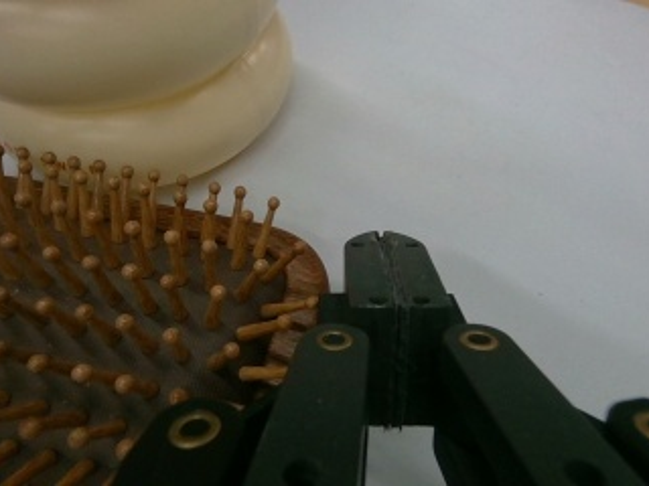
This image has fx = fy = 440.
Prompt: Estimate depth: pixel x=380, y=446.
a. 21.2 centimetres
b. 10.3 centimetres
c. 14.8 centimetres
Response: b. 10.3 centimetres

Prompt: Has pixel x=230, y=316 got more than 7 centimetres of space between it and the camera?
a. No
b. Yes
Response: b. Yes

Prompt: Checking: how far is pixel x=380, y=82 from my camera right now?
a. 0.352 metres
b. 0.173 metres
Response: b. 0.173 metres

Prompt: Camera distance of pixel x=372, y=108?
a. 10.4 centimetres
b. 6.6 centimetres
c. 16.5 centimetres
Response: c. 16.5 centimetres

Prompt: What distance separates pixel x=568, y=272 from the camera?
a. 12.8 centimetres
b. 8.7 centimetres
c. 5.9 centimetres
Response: a. 12.8 centimetres

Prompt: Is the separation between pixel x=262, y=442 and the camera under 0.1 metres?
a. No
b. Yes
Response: b. Yes

